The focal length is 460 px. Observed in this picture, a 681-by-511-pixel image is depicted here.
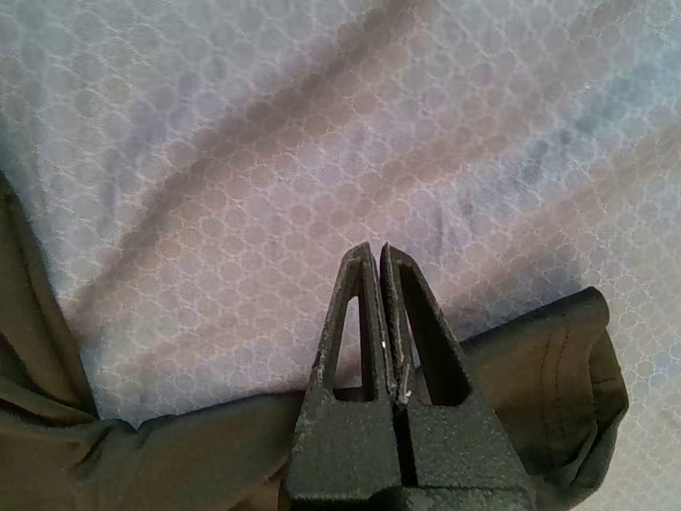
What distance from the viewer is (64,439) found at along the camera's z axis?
14.4 cm

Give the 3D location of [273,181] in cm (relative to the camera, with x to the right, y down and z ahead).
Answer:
(-2.1, -2.3, 13.9)

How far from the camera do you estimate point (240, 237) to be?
144mm

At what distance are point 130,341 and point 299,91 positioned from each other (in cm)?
9.9

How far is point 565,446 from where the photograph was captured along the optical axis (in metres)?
0.178

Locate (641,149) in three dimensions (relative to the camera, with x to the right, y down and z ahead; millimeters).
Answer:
(94, -33, 143)

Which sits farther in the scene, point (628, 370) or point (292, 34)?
point (628, 370)

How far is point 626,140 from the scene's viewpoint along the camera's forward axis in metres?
0.140

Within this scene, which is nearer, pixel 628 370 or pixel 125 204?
pixel 125 204

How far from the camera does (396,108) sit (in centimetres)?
13.5

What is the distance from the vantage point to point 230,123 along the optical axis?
0.126 meters

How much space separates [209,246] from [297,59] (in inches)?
2.44

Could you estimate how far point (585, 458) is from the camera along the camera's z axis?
170 mm

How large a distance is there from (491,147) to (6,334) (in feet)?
0.508

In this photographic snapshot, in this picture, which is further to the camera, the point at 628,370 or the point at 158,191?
the point at 628,370

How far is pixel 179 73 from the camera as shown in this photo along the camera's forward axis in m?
0.120

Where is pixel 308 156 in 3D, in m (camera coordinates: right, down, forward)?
(-0.010, -0.030, 0.138)

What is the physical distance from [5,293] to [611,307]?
20.1cm

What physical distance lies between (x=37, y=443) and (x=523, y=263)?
173 mm

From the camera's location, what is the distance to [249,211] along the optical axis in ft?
0.465

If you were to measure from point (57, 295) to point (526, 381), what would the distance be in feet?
0.520
